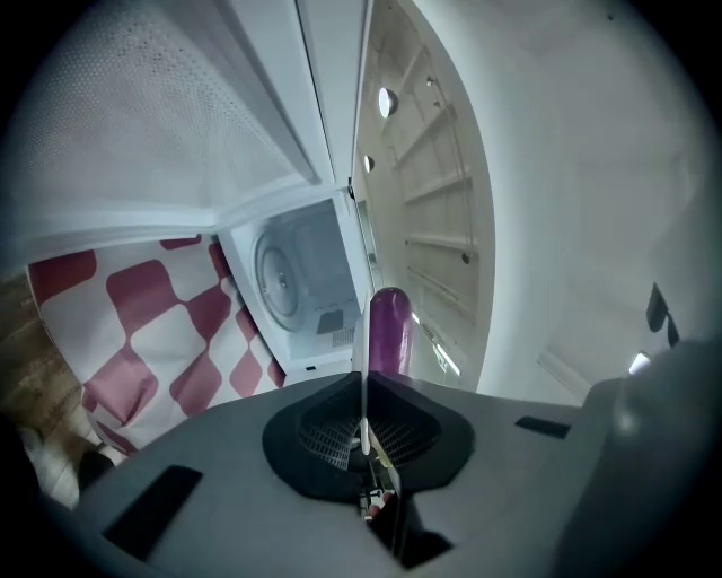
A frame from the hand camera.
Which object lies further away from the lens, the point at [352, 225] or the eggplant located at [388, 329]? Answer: The point at [352, 225]
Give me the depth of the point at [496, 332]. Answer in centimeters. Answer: 149.4 cm
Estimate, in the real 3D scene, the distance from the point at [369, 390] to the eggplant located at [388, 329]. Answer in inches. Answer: 2.0 in
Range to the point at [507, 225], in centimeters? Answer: 113.8 cm
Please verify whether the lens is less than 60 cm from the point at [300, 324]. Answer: Yes
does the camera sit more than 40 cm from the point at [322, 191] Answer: No
